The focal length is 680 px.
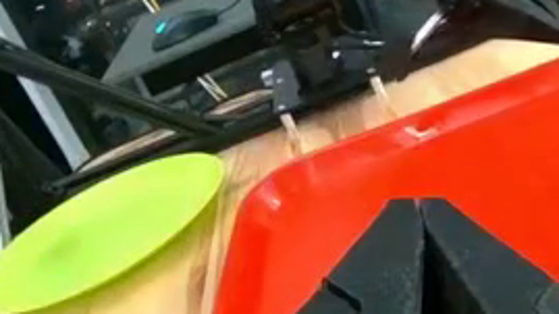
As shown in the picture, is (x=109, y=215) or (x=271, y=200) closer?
(x=271, y=200)

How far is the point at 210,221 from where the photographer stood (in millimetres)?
618

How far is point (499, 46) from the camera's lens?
71.4 cm

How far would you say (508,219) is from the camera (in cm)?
41.5

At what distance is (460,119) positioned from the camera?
0.56 meters

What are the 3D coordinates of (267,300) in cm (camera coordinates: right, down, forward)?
(-0.6, 9.3, 45.2)

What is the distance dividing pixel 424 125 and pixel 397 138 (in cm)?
2.6

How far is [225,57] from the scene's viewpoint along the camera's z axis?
113.5 cm

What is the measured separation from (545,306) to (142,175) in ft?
2.34

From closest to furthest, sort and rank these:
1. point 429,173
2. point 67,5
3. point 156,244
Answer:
point 429,173, point 156,244, point 67,5

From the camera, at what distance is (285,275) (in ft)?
1.55

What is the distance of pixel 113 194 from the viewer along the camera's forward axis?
0.76 m

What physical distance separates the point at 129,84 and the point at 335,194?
0.67 meters

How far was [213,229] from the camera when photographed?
1.974ft

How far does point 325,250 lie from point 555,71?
252 mm

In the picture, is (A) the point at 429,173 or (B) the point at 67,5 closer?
(A) the point at 429,173

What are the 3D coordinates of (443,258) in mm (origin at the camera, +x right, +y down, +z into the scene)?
(21, 13, 83)

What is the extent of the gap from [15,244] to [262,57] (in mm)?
527

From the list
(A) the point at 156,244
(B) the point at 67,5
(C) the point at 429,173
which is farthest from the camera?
(B) the point at 67,5

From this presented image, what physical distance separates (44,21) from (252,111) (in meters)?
3.10

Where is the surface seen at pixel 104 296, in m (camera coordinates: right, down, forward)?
(-0.138, 0.111, 0.574)

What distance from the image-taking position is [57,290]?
602 mm

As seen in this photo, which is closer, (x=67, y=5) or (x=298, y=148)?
(x=298, y=148)
